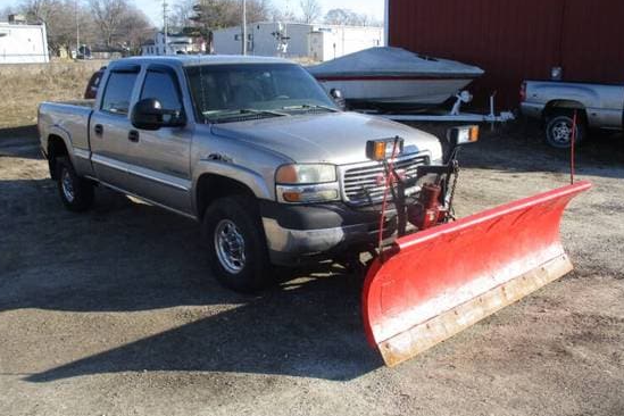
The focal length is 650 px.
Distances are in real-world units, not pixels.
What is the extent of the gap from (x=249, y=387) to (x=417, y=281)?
1.37 m

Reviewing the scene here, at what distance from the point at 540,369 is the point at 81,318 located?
3390mm

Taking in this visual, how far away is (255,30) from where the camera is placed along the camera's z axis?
6431 centimetres

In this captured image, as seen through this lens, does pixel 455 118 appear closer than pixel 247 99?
No

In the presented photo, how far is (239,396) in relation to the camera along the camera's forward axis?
3886 mm

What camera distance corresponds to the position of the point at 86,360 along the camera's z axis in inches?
171

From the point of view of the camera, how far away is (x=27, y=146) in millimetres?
13972

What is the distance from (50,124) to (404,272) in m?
5.76

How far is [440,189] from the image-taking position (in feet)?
16.2

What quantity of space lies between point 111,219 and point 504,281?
494 cm

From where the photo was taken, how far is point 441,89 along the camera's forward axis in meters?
15.4

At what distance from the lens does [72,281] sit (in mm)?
5892

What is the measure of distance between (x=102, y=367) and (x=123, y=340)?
1.35 ft

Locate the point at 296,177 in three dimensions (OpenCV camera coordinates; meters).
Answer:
(-0.11, -0.22, 4.65)

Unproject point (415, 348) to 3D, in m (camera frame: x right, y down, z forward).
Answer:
(0.68, 0.93, 4.28)

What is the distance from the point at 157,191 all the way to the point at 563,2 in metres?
12.3

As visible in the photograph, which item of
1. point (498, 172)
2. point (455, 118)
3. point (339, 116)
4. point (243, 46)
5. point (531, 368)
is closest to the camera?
point (531, 368)

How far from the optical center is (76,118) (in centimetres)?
755

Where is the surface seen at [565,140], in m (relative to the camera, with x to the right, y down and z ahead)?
(5.13, -1.37, 13.13)

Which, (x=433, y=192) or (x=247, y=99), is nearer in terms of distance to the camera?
(x=433, y=192)

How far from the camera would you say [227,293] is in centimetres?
544

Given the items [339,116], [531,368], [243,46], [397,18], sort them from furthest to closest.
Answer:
[243,46]
[397,18]
[339,116]
[531,368]

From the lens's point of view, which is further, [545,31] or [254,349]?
[545,31]
